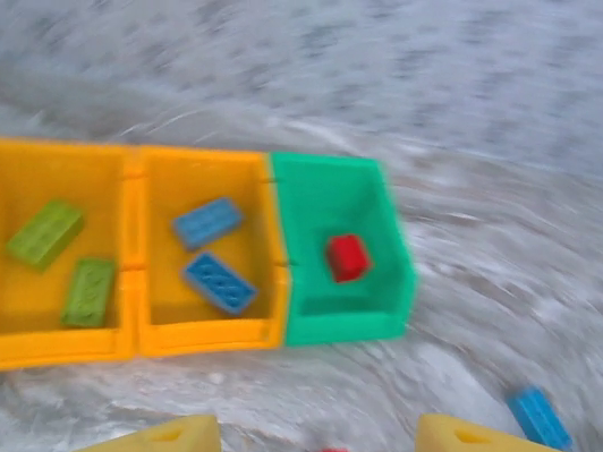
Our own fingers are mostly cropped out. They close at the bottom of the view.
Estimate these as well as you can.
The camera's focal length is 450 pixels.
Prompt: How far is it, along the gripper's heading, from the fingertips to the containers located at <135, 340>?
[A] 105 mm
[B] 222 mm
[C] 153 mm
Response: [B]

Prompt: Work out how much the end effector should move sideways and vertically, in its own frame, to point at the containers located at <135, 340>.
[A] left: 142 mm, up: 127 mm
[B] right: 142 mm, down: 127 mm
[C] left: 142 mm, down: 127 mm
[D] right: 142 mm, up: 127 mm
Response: [C]

